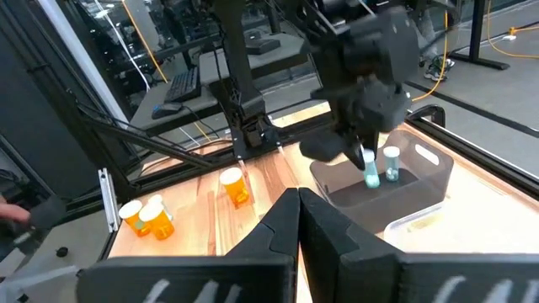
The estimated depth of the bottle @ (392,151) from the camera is 47.9 centimeters.
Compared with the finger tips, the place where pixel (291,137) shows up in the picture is higher.
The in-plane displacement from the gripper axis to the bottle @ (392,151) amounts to 19.2 centimeters right and 11.5 centimeters down.
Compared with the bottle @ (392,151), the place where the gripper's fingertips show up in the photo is lower.
